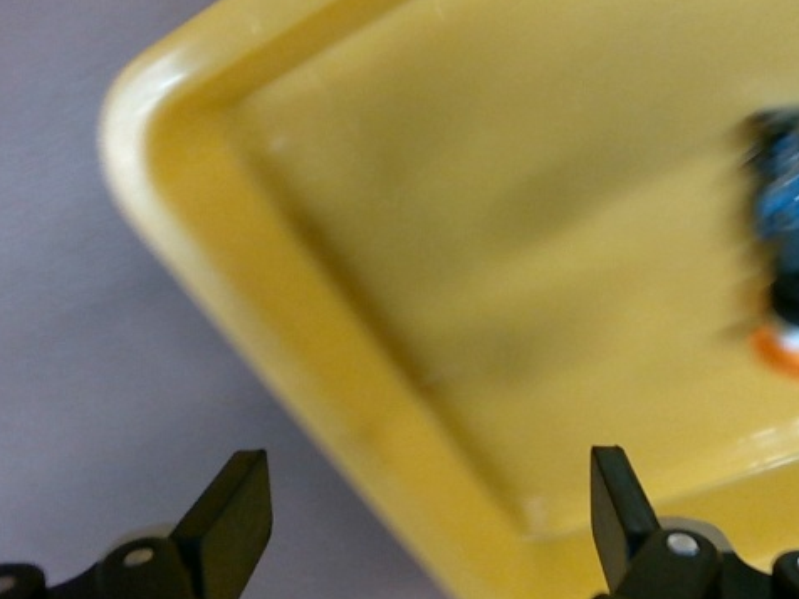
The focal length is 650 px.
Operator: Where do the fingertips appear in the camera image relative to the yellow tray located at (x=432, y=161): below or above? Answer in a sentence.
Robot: In the camera image, the fingertips are below the yellow tray located at (x=432, y=161).
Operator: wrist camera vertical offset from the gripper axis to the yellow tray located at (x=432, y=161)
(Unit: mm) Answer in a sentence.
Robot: In the gripper's frame, the yellow tray located at (x=432, y=161) sits relative to its pointing line, up or down, at 76 mm up.
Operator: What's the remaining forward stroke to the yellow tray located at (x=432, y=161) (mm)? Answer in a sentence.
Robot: The fingertips would come level with the yellow tray located at (x=432, y=161) after a forward move of 50 mm.
